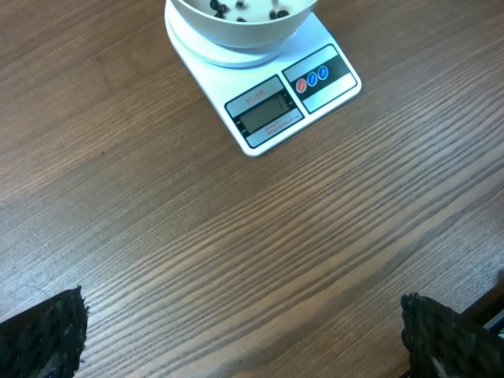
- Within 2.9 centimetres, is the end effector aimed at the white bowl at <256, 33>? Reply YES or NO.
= NO
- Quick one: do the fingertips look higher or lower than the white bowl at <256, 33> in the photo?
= lower
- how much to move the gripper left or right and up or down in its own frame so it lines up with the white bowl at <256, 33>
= right 0.4 centimetres and up 6.5 centimetres
